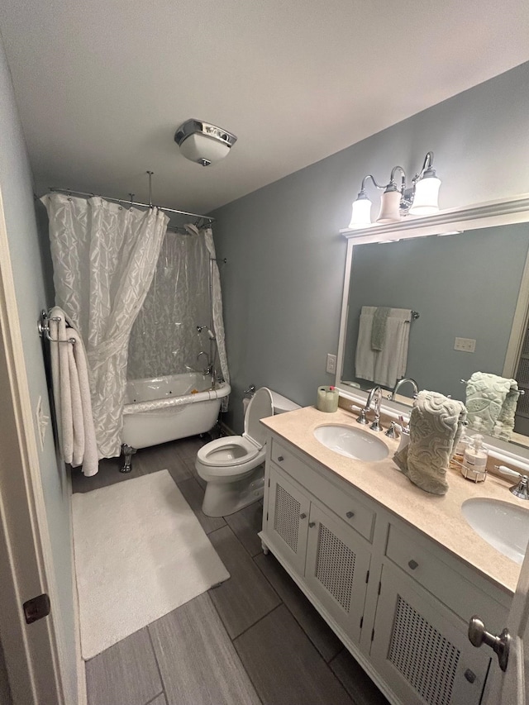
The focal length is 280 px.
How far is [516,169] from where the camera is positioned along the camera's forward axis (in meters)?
1.08

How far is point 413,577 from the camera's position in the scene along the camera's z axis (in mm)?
924

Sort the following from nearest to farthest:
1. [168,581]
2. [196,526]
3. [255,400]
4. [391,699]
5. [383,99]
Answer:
[391,699] → [383,99] → [168,581] → [196,526] → [255,400]

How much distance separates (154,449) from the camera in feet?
9.36

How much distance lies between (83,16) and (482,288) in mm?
1789

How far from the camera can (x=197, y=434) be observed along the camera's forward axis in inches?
116

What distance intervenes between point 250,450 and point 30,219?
2040mm

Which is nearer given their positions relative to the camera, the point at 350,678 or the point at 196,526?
the point at 350,678

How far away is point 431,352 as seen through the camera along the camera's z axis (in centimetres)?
139

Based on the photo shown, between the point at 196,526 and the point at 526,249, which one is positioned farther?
the point at 196,526

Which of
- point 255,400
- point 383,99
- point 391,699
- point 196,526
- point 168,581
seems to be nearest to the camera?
point 391,699

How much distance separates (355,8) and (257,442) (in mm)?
2279

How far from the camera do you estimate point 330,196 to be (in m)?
1.77

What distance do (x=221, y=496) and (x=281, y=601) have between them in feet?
2.43

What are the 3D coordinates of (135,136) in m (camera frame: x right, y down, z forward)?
(-0.75, -1.25, 1.61)

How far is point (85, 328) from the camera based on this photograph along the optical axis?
2.11m

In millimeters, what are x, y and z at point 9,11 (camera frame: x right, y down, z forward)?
(-835, -1115, 907)

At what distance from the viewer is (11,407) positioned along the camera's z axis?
525 millimetres

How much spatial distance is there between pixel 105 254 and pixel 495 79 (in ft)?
7.78

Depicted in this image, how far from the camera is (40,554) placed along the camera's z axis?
22.7 inches

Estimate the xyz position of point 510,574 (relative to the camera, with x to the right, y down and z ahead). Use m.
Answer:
(0.66, 0.59, 0.74)

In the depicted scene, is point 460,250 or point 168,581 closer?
point 460,250

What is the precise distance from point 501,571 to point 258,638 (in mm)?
1153
